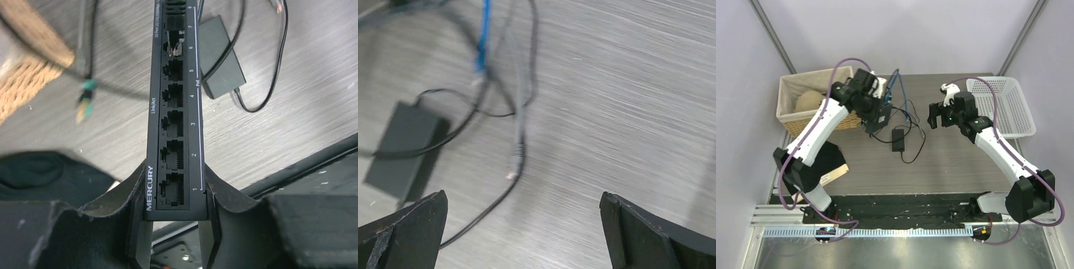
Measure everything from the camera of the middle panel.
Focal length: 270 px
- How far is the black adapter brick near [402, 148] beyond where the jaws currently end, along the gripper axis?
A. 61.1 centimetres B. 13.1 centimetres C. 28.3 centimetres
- B. 13.1 centimetres
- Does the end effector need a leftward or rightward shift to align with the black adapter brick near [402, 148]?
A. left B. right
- A. left
